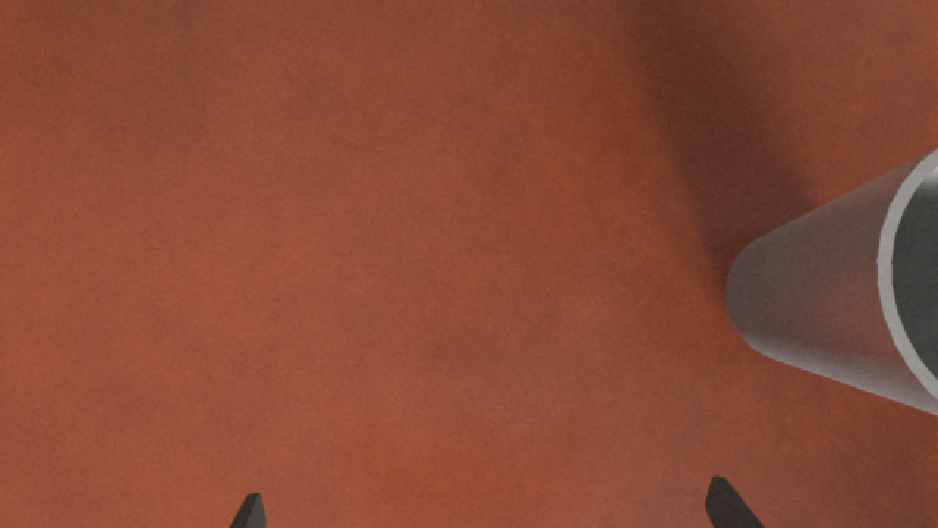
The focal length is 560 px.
side-to-side offset of the cup from fingertips
Measure in mm.
82 right
How far is the spot at pixel 69,217 from where the fingertips are in mm?
174
Can you tell how far the cup is from the camera in mm?
128
What's the image-vertical offset of the cup from the gripper's line in the wrist camera in mm?
49 up
